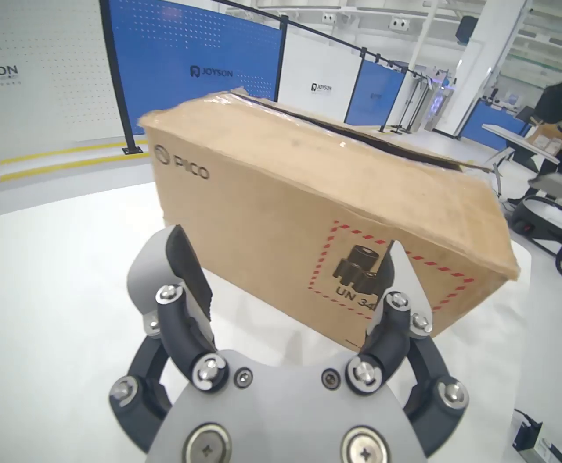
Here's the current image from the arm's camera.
The surface at x=310, y=37 sits deeper in the scene than the surface at x=284, y=315, by 185.0 cm.
Between the surface at x=284, y=53 and the surface at x=180, y=115, the nearer to the camera turns out to be the surface at x=180, y=115.
The surface at x=151, y=216 has a depth from the camera of 32.3 cm.
The range from the camera to the surface at x=385, y=11 is 425.1 cm.
